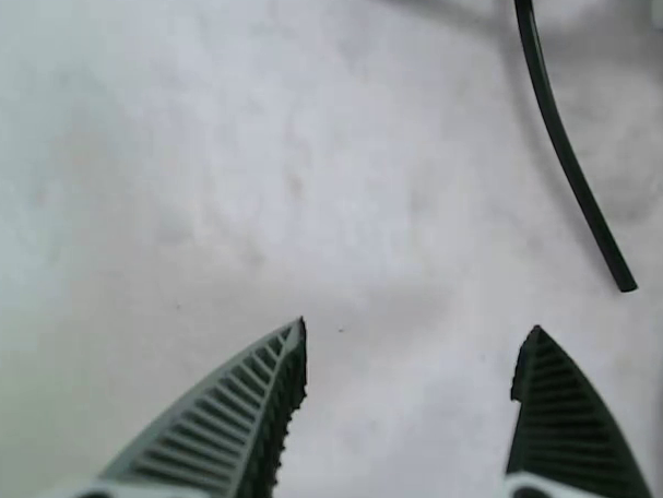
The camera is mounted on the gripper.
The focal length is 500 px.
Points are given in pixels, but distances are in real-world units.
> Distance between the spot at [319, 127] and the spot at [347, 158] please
0.012m
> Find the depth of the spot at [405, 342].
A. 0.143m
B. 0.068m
A. 0.143m
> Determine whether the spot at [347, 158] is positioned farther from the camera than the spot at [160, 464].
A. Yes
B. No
A. Yes
